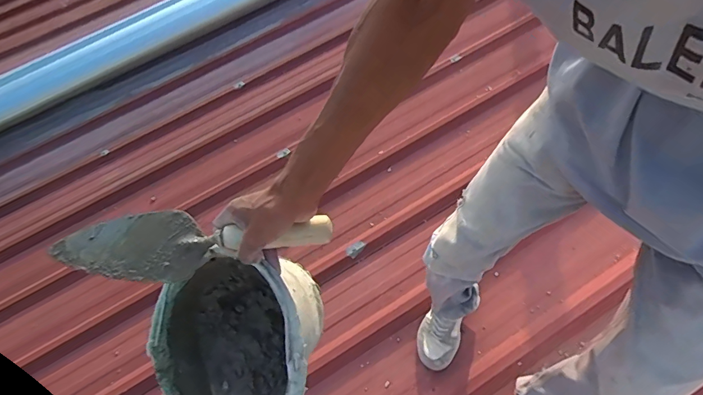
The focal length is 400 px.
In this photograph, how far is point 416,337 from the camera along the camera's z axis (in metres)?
1.114

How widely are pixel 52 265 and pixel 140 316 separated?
418 millimetres

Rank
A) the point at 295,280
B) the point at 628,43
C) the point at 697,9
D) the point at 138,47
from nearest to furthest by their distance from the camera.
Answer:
the point at 697,9 → the point at 628,43 → the point at 295,280 → the point at 138,47

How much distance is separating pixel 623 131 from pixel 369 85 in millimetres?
274

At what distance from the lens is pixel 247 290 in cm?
60.7

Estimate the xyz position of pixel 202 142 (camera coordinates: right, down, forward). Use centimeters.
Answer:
(-60.9, -22.7, 163.1)

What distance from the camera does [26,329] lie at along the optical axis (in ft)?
4.004

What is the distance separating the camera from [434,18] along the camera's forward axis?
36.0 cm

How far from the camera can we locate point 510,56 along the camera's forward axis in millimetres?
1699

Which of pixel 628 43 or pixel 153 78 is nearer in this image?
pixel 628 43

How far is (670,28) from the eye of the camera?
0.215 meters

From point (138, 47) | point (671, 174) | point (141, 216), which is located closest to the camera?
point (671, 174)

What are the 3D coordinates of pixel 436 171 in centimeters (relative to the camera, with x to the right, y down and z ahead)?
(30.2, -9.1, 142.2)

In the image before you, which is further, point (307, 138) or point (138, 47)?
point (138, 47)

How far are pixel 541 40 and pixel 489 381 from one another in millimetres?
1412

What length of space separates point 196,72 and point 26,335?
123.9 centimetres

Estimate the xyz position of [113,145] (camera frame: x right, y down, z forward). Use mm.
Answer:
(-984, -214, 1642)

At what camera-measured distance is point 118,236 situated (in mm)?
462

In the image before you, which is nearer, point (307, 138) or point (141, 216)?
point (307, 138)

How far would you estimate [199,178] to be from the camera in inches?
59.81

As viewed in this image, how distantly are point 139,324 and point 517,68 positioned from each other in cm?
167.6

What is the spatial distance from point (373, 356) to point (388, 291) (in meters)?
0.187

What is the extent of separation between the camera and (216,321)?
23.70 inches
